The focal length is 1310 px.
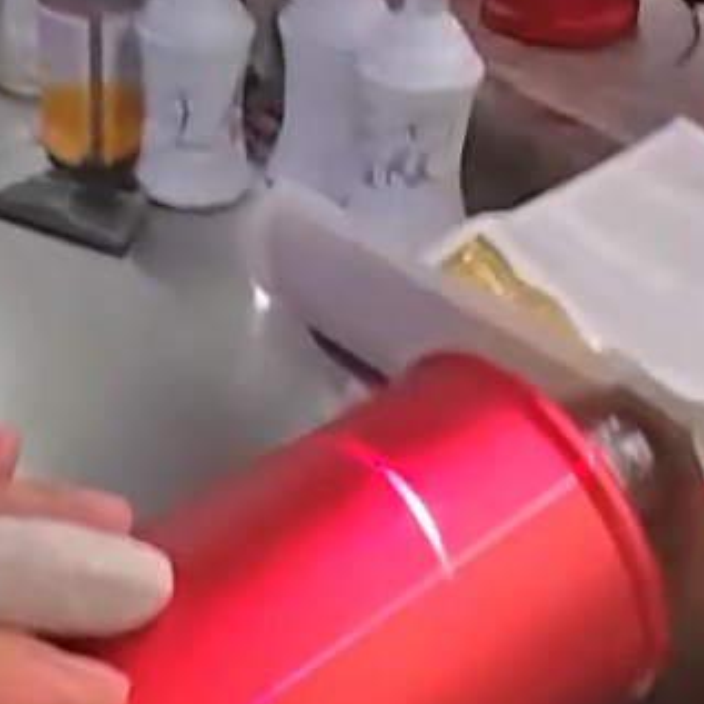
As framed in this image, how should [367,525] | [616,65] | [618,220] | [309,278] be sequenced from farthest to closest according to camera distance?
[616,65]
[618,220]
[309,278]
[367,525]

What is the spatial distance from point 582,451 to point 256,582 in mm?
70

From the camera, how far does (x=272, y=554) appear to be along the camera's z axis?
10.12 inches

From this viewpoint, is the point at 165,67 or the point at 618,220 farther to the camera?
the point at 165,67

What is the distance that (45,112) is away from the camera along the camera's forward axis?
689mm

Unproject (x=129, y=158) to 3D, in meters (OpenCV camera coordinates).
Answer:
(-0.113, -0.098, 0.670)

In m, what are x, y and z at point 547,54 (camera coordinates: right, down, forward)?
(0.108, -0.165, 0.762)

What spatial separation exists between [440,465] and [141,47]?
0.387 metres

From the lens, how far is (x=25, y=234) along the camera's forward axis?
2.074ft

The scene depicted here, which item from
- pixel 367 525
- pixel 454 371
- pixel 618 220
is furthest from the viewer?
pixel 618 220

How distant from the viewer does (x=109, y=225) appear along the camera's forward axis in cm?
63.4

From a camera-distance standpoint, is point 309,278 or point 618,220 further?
point 618,220

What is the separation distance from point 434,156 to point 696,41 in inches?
9.54

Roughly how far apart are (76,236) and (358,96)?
149mm

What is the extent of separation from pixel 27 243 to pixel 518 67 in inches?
11.74

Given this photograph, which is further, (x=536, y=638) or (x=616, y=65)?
(x=616, y=65)

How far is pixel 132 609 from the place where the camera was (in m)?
0.231

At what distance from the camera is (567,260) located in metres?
0.518

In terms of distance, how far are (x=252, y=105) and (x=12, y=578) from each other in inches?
20.14

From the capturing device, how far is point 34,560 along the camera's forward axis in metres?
0.230

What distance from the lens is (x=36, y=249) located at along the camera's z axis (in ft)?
2.070

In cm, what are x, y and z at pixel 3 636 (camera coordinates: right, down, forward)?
(-6.1, 5.0, 22.2)

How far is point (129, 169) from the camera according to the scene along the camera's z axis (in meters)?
0.662
